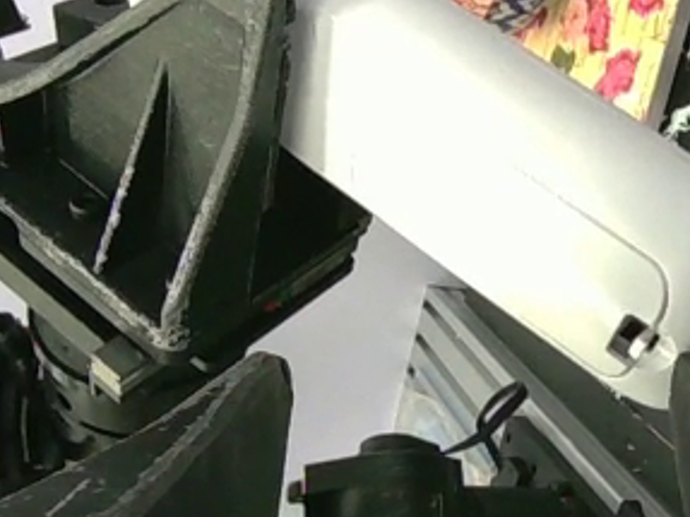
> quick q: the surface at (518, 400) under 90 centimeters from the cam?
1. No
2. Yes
2
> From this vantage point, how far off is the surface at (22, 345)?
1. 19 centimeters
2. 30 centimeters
2
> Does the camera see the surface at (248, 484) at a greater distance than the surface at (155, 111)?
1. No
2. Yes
1
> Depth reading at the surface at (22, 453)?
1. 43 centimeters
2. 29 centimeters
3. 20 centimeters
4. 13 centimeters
2
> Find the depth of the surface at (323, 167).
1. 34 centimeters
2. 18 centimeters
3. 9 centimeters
2
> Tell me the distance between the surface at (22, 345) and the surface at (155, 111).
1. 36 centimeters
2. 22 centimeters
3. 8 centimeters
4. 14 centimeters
4
